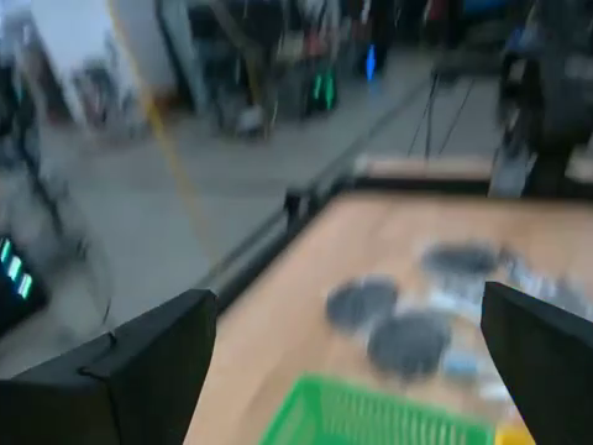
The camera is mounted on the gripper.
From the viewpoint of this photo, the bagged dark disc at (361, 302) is 484 mm away.
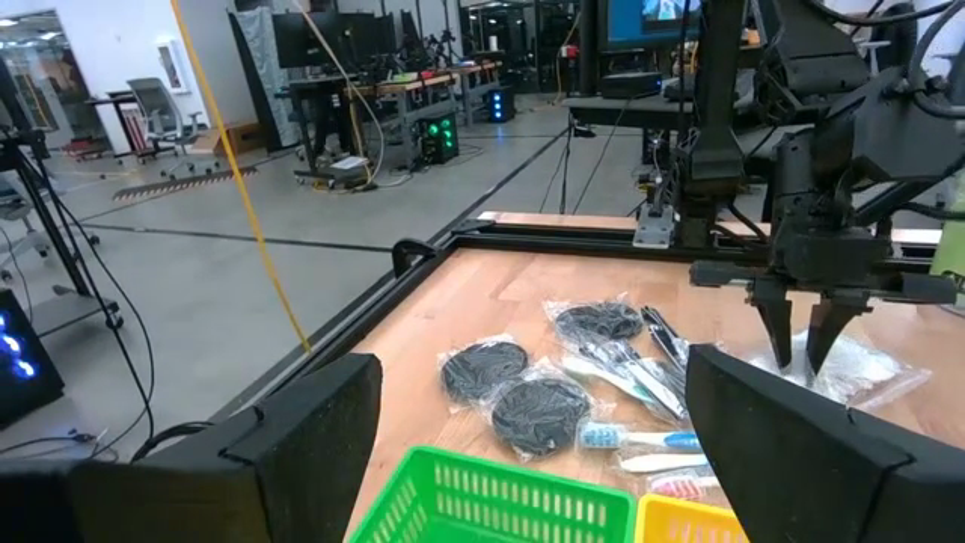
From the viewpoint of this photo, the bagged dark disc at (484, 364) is 496 mm away.
